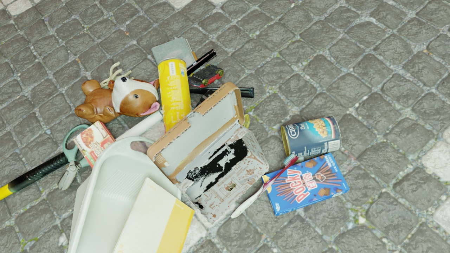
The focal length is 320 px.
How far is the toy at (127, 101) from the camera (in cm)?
79.6
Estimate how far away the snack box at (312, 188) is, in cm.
66.7
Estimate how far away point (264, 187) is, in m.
0.651
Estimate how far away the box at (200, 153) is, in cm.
59.5
